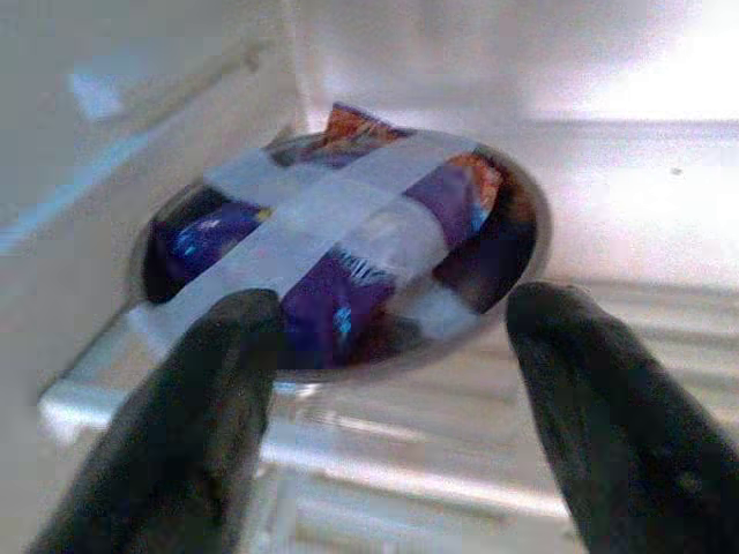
<question>For this image, is the bowl at [345, 253] less than 300 mm away from the camera? Write 1 for yes and 0 for no.</question>
<answer>1</answer>
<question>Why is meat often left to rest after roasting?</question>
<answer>So it keeps its juices</answer>
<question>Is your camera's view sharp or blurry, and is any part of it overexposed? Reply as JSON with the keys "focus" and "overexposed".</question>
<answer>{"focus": "blurry", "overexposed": true}</answer>
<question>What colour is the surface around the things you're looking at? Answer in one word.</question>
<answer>White</answer>
<question>is the surface at [669, 69] more distant from the lens than the surface at [297, 223]
Write 1 for yes and 0 for no.</question>
<answer>1</answer>
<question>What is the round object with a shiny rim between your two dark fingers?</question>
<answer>It is a bowl with some wrapped packets in it.</answer>
